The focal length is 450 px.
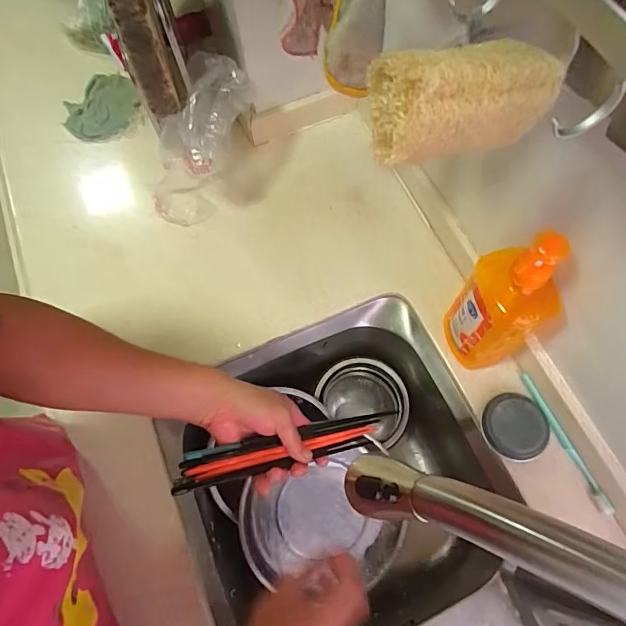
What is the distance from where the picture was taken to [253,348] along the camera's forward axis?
24.94 inches

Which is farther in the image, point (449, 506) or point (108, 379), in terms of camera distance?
point (108, 379)

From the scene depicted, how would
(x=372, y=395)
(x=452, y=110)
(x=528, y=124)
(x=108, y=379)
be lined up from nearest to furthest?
(x=452, y=110) < (x=528, y=124) < (x=108, y=379) < (x=372, y=395)

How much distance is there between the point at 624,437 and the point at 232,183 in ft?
2.270

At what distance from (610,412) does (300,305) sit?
0.468 meters

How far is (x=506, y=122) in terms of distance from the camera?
0.247 meters

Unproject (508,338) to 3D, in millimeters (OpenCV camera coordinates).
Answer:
(220, 28, 501)

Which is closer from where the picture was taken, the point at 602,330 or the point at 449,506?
the point at 449,506

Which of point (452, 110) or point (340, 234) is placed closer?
point (452, 110)

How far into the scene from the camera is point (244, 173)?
73.2 centimetres

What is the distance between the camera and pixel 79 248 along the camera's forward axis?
0.736 meters

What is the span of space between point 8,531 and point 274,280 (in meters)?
0.475

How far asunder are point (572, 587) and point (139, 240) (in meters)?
0.702

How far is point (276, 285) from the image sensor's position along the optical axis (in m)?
0.682

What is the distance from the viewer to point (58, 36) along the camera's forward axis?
890mm

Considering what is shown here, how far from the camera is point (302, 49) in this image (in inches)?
18.63

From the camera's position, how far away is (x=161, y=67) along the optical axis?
0.549 meters

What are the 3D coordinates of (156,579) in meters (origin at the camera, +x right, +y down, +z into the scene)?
(-0.183, 0.313, 0.534)

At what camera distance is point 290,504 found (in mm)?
670

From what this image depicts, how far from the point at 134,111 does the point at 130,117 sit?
0.040m

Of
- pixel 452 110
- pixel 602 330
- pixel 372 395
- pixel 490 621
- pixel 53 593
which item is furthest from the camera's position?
pixel 372 395

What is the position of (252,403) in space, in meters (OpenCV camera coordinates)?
(-0.062, 0.093, 0.468)

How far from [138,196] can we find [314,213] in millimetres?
287
